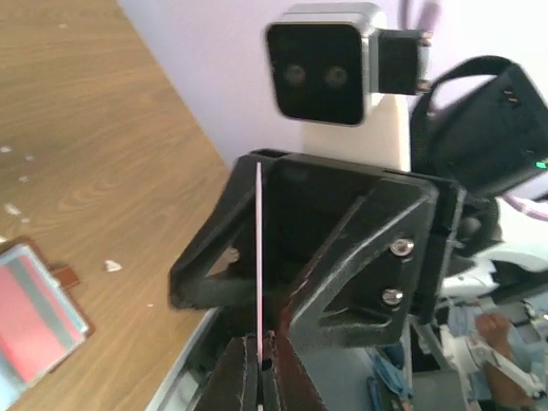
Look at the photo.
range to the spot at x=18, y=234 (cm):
35.1
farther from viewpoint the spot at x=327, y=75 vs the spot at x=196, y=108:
spot at x=196, y=108
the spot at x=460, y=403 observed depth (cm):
90.6
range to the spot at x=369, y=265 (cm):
16.2
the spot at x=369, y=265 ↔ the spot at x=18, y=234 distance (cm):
32.2
